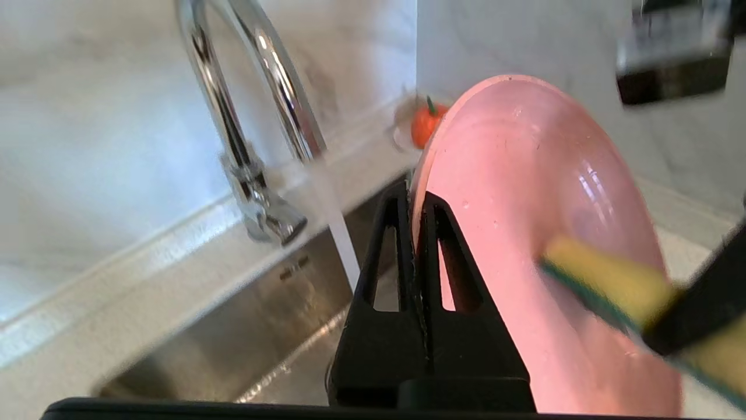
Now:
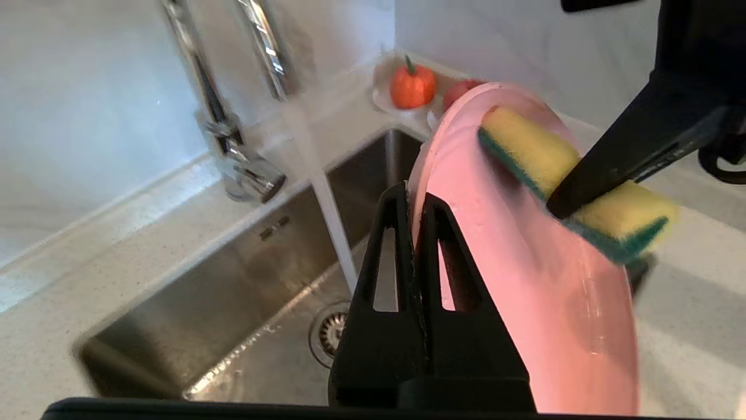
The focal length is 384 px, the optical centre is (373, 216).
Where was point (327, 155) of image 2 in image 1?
[346, 195]
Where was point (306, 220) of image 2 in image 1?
[325, 260]
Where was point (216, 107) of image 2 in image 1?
[240, 151]
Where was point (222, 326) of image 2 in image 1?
[239, 366]
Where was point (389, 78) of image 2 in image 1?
[410, 118]
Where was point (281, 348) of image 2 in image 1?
[297, 389]
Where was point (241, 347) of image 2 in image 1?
[257, 387]
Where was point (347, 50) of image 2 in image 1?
[368, 91]
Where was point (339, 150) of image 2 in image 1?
[359, 189]
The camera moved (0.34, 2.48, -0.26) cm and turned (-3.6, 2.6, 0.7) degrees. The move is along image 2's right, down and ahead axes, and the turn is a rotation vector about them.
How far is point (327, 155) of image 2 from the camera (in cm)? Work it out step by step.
In image 1: (346, 195)
Lens distortion: small
Without the rotation = (346, 195) rotated by (3.6, -2.6, -0.7) degrees = (328, 171)
Shift in y = 171 − 155 = 16 px
Pixels from centre = 171 − 216 = -45 px
Depth = (focal length × move down − pixels from centre × move ahead) ÷ shift = (384 × 2.48 − (-45) × (-0.26)) ÷ 16 = (952.32 − 11.7) ÷ 16 = 940.62 ÷ 16 = 58.8 cm
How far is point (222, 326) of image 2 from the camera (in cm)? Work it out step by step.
In image 1: (239, 366)
Lens distortion: small
Without the rotation = (239, 366) rotated by (3.6, -2.6, -0.7) degrees = (224, 343)
Shift in y = 343 − 326 = 17 px
Pixels from centre = 343 − 216 = 127 px
Depth = (focal length × move down − pixels from centre × move ahead) ÷ shift = (384 × 2.48 − 127 × (-0.26)) ÷ 17 = (952.32 − (-33.02)) ÷ 17 = 985.34 ÷ 17 = 58.0 cm
